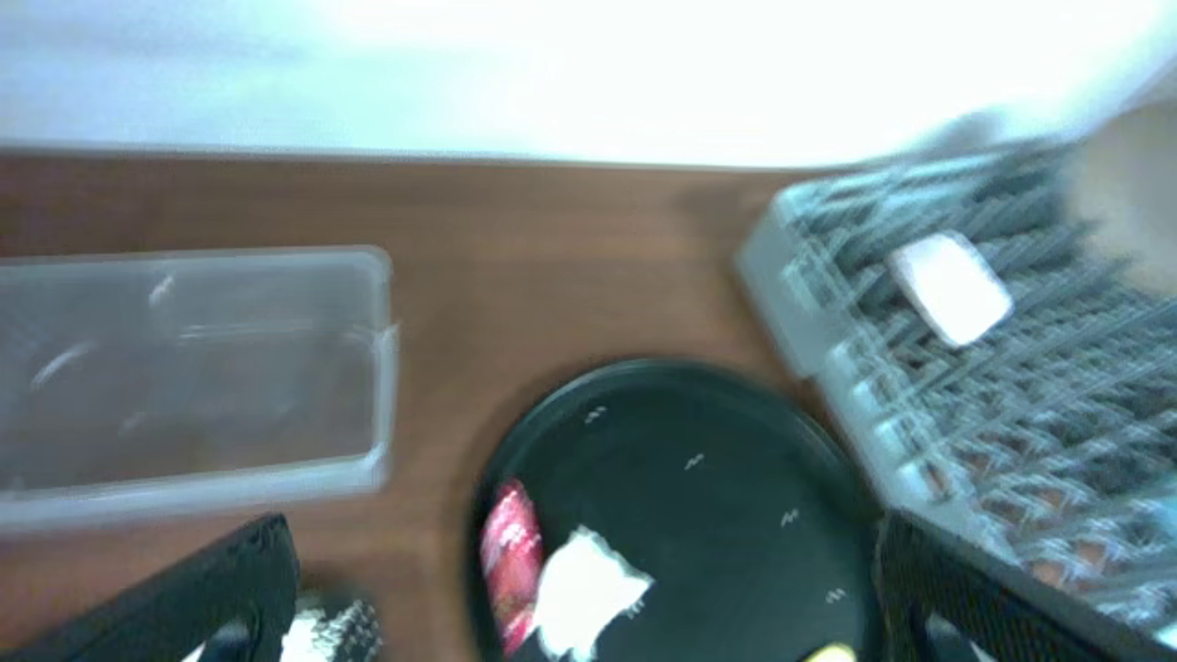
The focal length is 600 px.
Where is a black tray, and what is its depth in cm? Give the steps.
Pixel: (745, 526)
Endpoints: (473, 511), (876, 511)
Span in pixels = 876 − 473 = 403 px
Physical span ≈ 35.9 cm
Distance from the camera = focal length × physical span ÷ span in pixels = 600 × 35.9 ÷ 403 = 53.4 cm
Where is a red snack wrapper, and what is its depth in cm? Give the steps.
Pixel: (508, 550)
Endpoints: (485, 572), (541, 563)
Span in pixels = √((541 − 485)² + (572 − 563)²) = 57 px
Physical span ≈ 4.3 cm
Distance from the camera = focal length × physical span ÷ span in pixels = 600 × 4.3 ÷ 57 = 45.3 cm
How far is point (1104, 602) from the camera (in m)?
0.52
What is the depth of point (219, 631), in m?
0.08
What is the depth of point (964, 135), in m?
0.76
